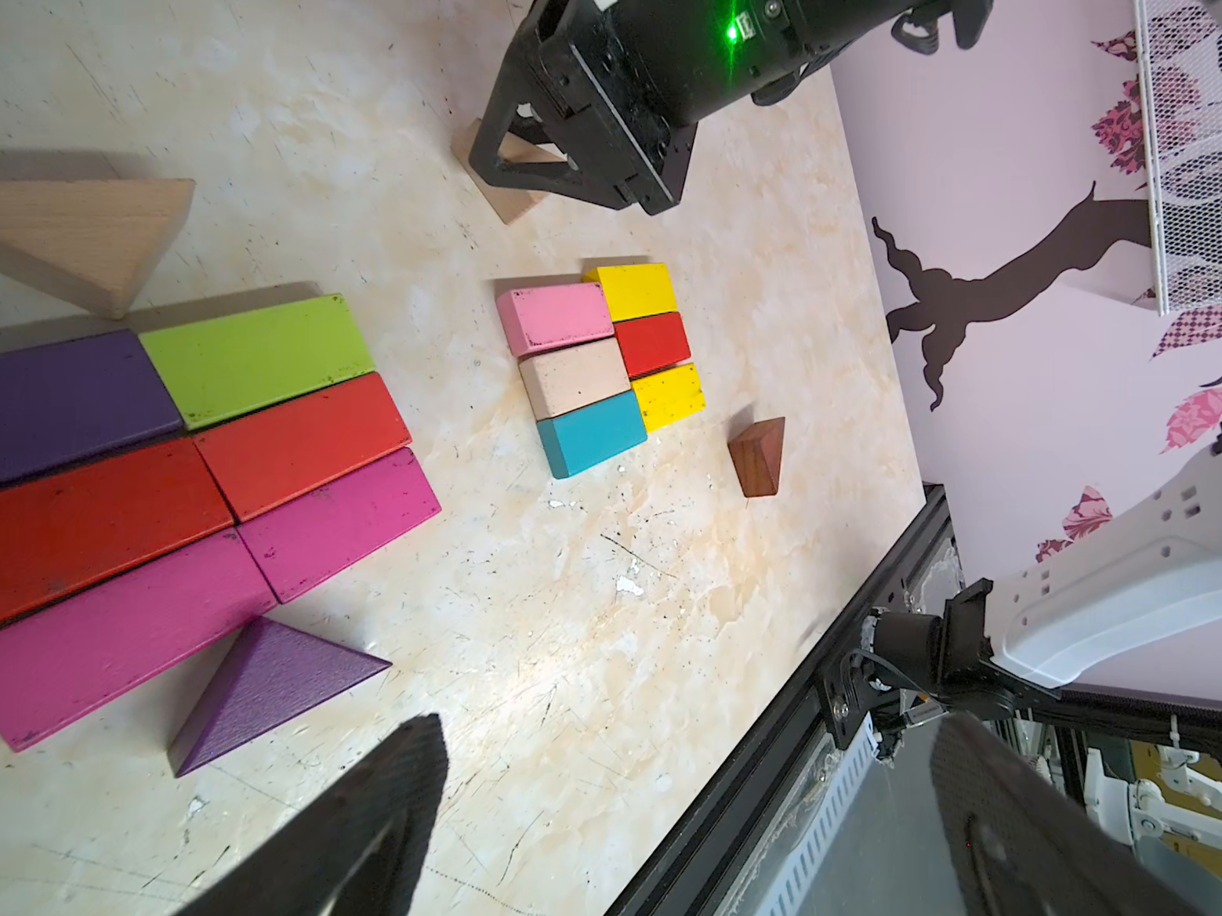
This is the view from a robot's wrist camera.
how far apart the tan triangle at <78, 240> and the green block at <235, 363>
(Unit: centimeters) Use a full sentence. Going straight from the tan triangle at <78, 240> to the green block at <235, 363> covers 4.4 centimetres.
What's the actual width across the magenta block at <350, 517> (centimeters)? Use a full sentence. The magenta block at <350, 517> measures 2.8 centimetres across.
Which is the far one, the tan triangle at <78, 240> or the magenta block at <350, 517>? Use a full sentence. Between the tan triangle at <78, 240> and the magenta block at <350, 517>, the greater distance from the camera belongs to the magenta block.
